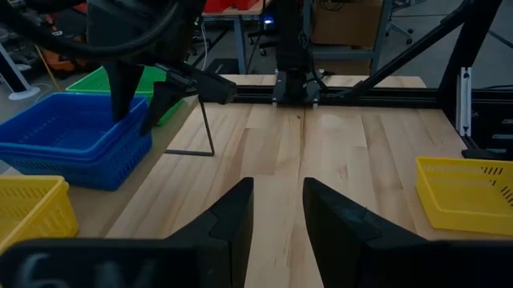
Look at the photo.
1. Report fingertip-to-green basket at (93, 84) range. Give it in inches. Return JSON.
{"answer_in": 17}
2. What's the spacing between the jaw tips and the blue basket at (98, 171)? Give it in inches. Return JSON.
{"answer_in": 9}
